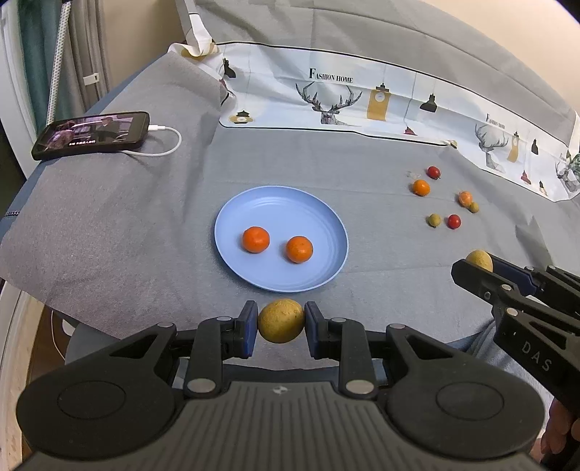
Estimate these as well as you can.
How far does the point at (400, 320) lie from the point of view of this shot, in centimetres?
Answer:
36.1 centimetres.
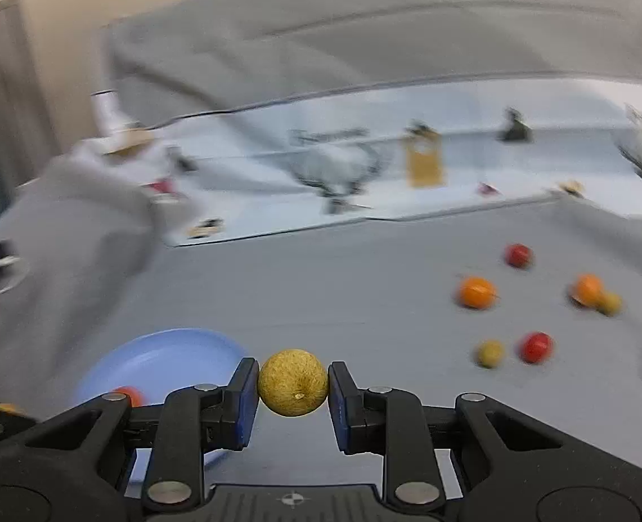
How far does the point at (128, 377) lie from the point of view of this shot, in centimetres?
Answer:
41.5 centimetres.
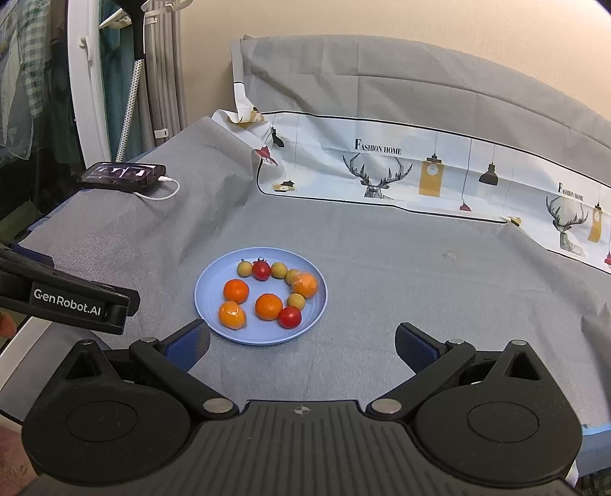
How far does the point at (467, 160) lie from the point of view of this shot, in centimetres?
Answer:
63.7 centimetres.
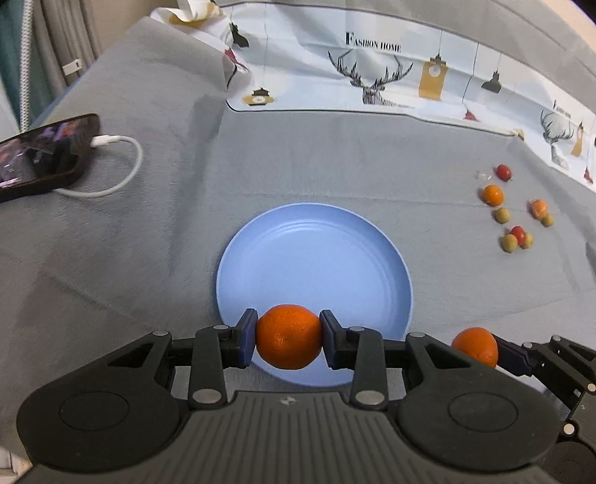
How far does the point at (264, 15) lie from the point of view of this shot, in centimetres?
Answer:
39.3 centimetres.
